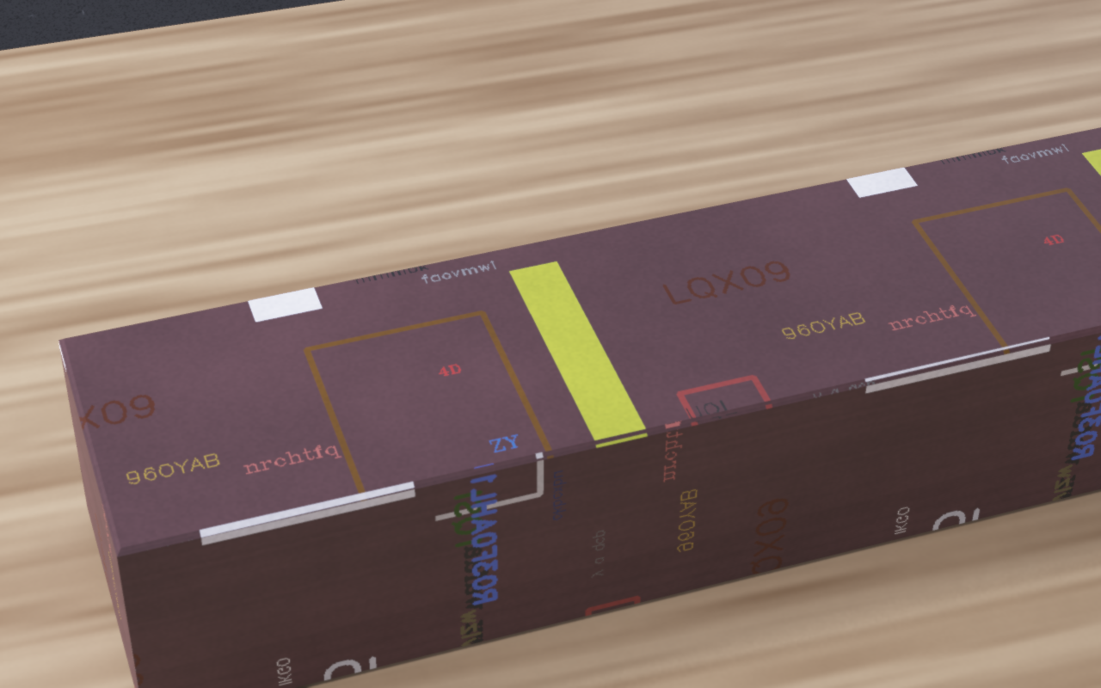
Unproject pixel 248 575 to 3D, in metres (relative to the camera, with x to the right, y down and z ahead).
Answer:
(-0.044, 0.033, 0.335)

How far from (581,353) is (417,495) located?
0.123 ft

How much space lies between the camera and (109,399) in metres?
0.347

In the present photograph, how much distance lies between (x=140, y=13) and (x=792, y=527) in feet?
4.247

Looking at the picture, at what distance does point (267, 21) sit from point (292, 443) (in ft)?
0.571

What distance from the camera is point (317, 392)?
349mm

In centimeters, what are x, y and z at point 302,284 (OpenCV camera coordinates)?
(-4.6, -1.1, 42.7)

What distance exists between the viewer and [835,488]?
36.6 cm

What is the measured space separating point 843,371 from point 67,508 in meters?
0.130

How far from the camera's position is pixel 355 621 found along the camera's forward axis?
34.9cm

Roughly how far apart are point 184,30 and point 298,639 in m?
0.184

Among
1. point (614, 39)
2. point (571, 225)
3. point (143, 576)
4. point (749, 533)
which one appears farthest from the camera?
point (614, 39)

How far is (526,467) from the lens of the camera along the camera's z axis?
34.0 cm

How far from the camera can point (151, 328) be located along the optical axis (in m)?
0.360

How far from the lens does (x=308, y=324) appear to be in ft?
1.183

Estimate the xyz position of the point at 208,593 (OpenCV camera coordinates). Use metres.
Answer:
(-0.049, 0.036, 0.335)

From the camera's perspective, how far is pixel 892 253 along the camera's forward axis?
1.231ft

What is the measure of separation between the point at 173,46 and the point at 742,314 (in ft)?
0.565

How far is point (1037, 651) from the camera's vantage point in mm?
362

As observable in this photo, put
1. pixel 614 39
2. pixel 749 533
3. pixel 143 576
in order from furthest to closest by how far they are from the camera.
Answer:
pixel 614 39 > pixel 749 533 > pixel 143 576

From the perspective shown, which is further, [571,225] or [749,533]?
[571,225]

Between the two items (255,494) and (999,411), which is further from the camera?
(999,411)

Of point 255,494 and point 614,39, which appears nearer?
point 255,494
